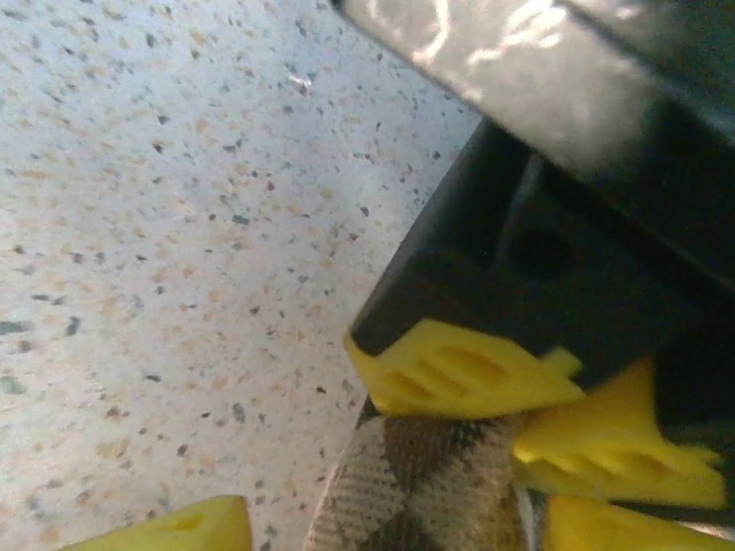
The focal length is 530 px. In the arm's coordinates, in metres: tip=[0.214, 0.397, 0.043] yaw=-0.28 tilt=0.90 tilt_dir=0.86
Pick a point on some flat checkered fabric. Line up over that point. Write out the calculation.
Flat checkered fabric: at (422, 539)
Spot straight below the gripper: (397, 523)
Error right in the image ≈ 0.001 m
Error up in the image ≈ -0.002 m
Image right, in the arm's axes = (cos(yaw), sin(yaw)) = (cos(-0.28), sin(-0.28)) = (0.961, -0.276)
Image up, in the arm's axes = (-sin(yaw), cos(yaw)) = (0.276, 0.961)
Move = error right · image right + error up · image up = 0.001 · (0.961, -0.276) + (-0.002) · (0.276, 0.961) = (0.000, -0.002) m
Target = tip + move = (0.214, 0.397) + (0.000, -0.002) = (0.214, 0.395) m
Length of the move = √(0.000² + (-0.002)²) = 0.002 m
Lined up already (within 0.02 m)? 0.002 < 0.02, so yes
